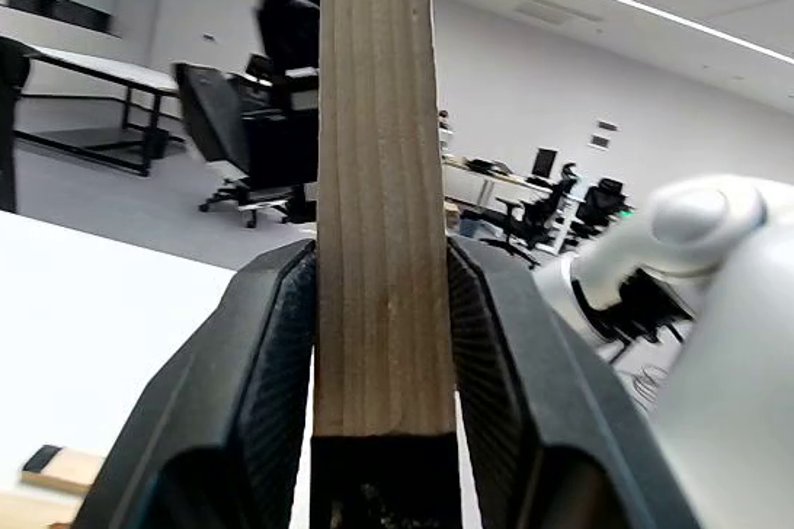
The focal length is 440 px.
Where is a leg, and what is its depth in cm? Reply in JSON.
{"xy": [384, 176], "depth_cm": 10.2}
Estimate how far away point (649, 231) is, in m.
0.309
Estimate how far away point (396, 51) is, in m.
0.108
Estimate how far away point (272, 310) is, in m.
0.069
